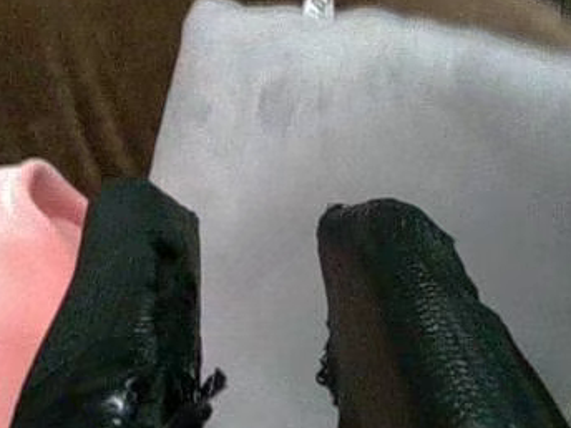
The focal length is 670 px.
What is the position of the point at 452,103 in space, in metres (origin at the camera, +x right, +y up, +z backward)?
(0.063, 0.043, -0.265)

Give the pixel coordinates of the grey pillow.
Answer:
[424,133]

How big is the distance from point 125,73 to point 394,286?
424 mm

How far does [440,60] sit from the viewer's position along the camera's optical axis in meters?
0.274

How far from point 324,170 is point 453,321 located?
213 millimetres

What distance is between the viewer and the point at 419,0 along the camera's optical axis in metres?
0.410

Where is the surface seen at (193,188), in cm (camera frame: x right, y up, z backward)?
(-4.4, 1.2, -31.8)

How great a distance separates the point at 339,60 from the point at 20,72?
282 millimetres

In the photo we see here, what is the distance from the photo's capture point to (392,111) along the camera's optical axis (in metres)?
0.273

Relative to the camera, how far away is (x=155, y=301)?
67 mm

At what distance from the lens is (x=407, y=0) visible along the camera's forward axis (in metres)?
0.412

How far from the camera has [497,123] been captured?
25.7cm

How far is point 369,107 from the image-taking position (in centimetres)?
27.8

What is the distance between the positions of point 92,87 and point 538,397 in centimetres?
44.6

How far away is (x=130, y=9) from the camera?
18.13 inches
